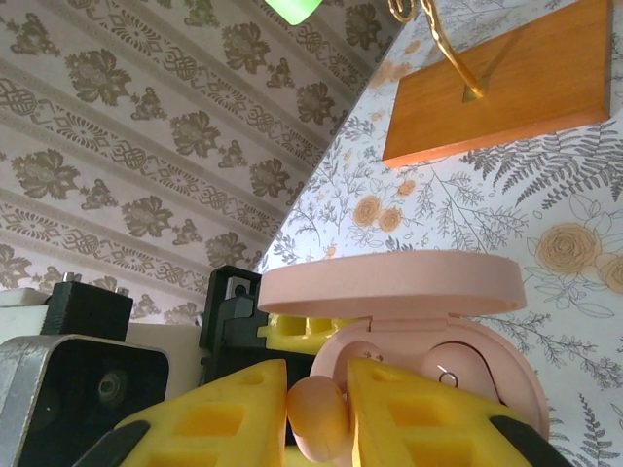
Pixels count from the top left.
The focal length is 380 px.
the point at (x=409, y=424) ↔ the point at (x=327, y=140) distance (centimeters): 61.0
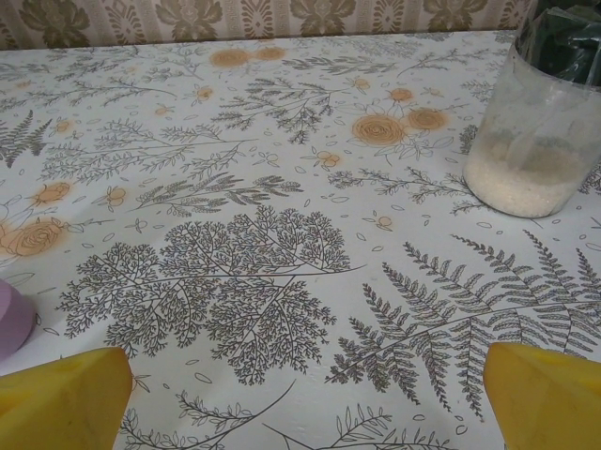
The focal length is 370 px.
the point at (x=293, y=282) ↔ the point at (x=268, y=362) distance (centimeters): 4.4
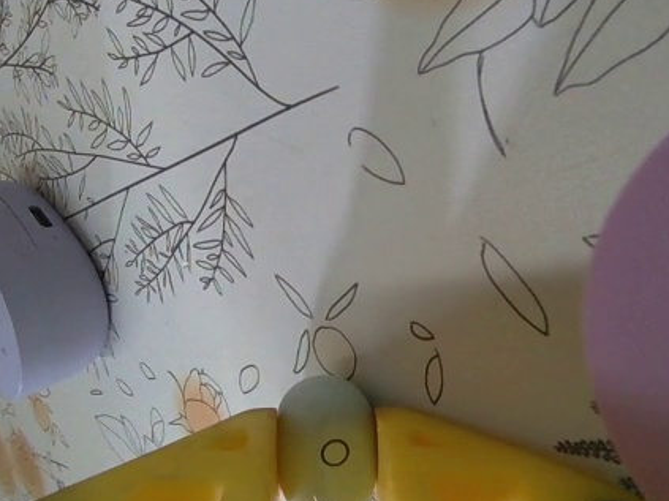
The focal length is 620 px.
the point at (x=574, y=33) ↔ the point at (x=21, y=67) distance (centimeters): 13.9
